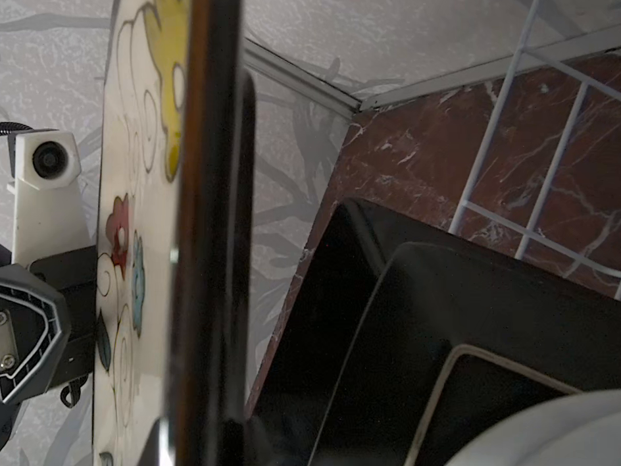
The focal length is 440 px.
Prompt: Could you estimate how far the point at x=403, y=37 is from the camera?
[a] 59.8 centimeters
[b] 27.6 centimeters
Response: [a]

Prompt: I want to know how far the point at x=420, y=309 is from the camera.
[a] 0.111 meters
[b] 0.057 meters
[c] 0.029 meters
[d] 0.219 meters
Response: [d]

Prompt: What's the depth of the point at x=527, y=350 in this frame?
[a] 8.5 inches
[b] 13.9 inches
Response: [a]

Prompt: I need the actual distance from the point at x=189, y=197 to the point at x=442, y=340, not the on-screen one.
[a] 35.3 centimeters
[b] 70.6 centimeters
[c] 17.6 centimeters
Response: [c]

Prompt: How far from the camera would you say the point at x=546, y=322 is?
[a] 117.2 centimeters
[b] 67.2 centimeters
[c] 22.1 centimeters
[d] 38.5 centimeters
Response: [c]

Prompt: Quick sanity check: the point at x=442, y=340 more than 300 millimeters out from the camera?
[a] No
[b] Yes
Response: [a]

